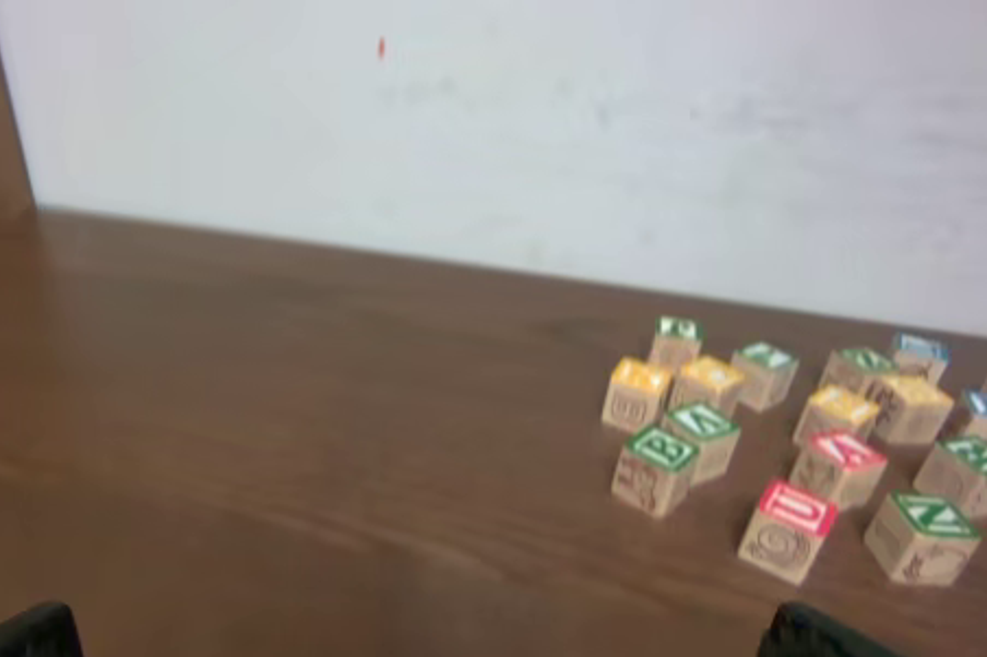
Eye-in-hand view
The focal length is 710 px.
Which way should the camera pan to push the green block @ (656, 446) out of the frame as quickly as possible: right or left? left
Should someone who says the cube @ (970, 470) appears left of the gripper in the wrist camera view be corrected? yes
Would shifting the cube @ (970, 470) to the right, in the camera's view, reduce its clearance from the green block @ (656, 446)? no
